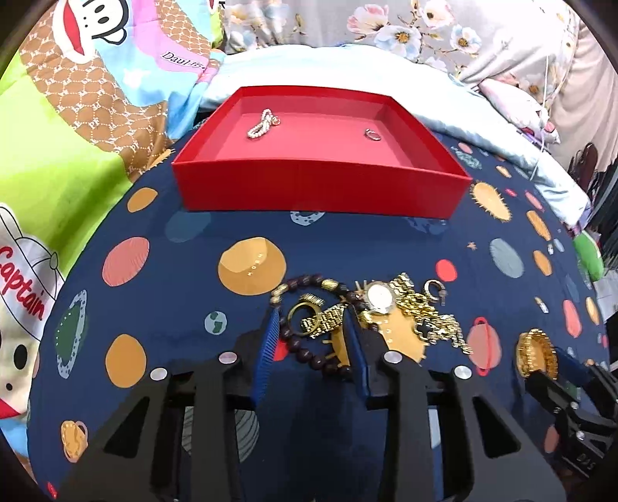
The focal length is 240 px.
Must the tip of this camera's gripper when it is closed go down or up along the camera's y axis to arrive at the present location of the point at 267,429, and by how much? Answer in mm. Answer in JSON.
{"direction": "down", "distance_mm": 55}

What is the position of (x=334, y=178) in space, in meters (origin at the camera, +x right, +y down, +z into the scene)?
(0.018, -0.051, 0.162)

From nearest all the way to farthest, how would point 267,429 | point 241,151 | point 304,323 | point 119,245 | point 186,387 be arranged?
point 186,387, point 267,429, point 304,323, point 119,245, point 241,151

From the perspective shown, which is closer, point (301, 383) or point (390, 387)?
point (390, 387)

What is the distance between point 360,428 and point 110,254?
22.0cm

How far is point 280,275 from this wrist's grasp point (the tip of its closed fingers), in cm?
3.4

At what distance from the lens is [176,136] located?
290mm

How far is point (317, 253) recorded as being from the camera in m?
0.165

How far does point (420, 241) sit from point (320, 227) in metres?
0.082

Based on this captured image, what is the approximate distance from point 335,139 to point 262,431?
300 millimetres

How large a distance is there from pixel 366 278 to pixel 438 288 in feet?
0.183

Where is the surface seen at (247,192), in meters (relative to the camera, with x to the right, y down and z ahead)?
(-0.046, -0.044, 0.171)

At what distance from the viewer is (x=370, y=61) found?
713 millimetres

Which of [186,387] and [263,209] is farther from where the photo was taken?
[263,209]

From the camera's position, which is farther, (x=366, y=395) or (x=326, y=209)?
(x=326, y=209)

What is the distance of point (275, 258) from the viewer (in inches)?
6.29

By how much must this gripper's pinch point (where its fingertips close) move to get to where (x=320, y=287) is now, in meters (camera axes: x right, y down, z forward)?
(0.007, -0.012, 0.016)

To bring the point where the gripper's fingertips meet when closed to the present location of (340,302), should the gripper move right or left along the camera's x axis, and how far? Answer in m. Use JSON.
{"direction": "right", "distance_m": 0.019}

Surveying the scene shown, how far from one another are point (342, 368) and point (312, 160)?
128 mm

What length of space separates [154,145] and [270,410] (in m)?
0.325

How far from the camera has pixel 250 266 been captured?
0.154 metres

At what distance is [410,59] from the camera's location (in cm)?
77.3

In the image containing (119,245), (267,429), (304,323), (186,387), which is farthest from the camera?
(119,245)

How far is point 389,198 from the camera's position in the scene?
17.8 cm

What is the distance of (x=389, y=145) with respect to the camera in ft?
0.927

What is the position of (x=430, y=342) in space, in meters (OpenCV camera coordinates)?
(0.076, 0.058, 0.128)

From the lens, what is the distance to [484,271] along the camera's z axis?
16.3 cm
